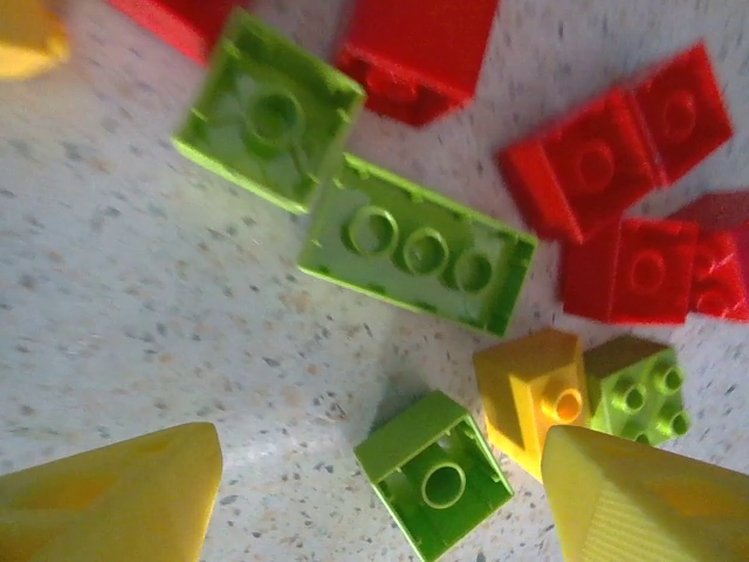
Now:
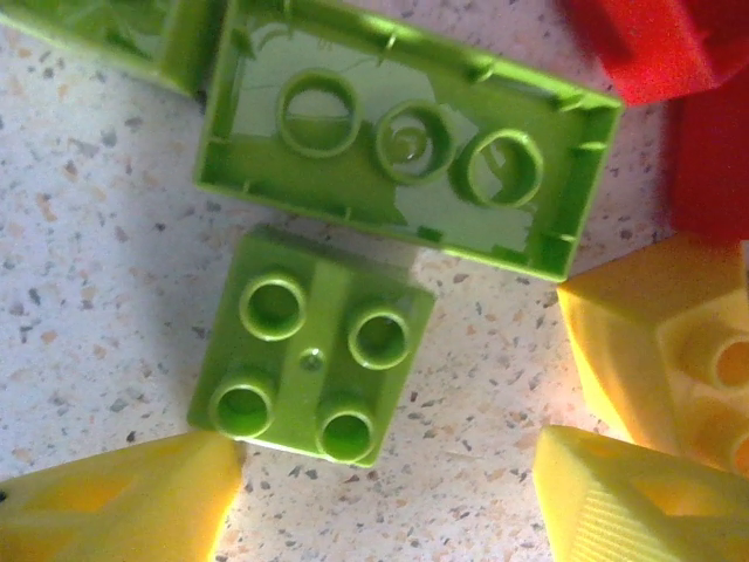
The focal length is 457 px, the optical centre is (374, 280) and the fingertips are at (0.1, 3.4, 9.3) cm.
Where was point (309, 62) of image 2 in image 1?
[369, 203]
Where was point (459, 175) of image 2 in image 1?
[448, 273]
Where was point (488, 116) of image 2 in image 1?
[466, 241]
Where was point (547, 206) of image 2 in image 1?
[495, 295]
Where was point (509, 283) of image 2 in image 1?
[467, 341]
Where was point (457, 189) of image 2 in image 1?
[445, 280]
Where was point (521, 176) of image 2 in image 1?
[482, 276]
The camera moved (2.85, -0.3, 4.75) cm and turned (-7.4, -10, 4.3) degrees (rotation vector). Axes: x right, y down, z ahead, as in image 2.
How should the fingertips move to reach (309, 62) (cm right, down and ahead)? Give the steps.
In image 1: (369, 203)
Lens distortion: small
Without the rotation = (369, 203) rotated by (7.4, 10, -4.3) degrees = (442, 137)
Disparity in x = 442 - 309 = 133 px
Pixels from centre = 442 - 374 = 68 px
Depth = (focal length * move right - pixels from centre * move ahead) / disparity = (457 * 2.85 - 68 * 4.75) / 133 = (1302.45 - 323) / 133 = 979.45 / 133 = 7.4 cm
Right of the camera = (x - centre x) * depth / focal length = (309 - 374) * 7.4 / 457 = -1.1 cm
Down from the camera = (y - centre y) * depth / focal length = (62 - 280) * 7.4 / 457 = -3.5 cm
From the fingertips = (right, down, depth) - fingertips = (-1.1, -3.5, 7.4) - (0.1, 3.4, 9.3) = (-1.2, -6.9, -1.9) cm
Would the fingertips close on that exact spot? no
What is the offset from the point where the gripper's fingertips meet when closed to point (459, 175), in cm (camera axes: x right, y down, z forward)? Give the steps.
In image 1: (448, 273)
Lens distortion: small
Without the rotation = (448, 273) rotated by (7.4, 10, -4.3) degrees = (531, 203)
Disparity in x = 531 - 459 = 72 px
Pixels from centre = 531 - 374 = 157 px
Depth = (focal length * move right - pixels from centre * move ahead) / disparity = (457 * 2.85 - 157 * 4.75) / 72 = (1302.45 - 745.75) / 72 = 556.7 / 72 = 7.7 cm
Right of the camera = (x - centre x) * depth / focal length = (459 - 374) * 7.7 / 457 = 1.4 cm
Down from the camera = (y - centre y) * depth / focal length = (175 - 280) * 7.7 / 457 = -1.8 cm
From the fingertips = (right, down, depth) - fingertips = (1.4, -1.8, 7.7) - (0.1, 3.4, 9.3) = (1.3, -5.2, -1.6) cm
Would the fingertips close on that exact spot? no
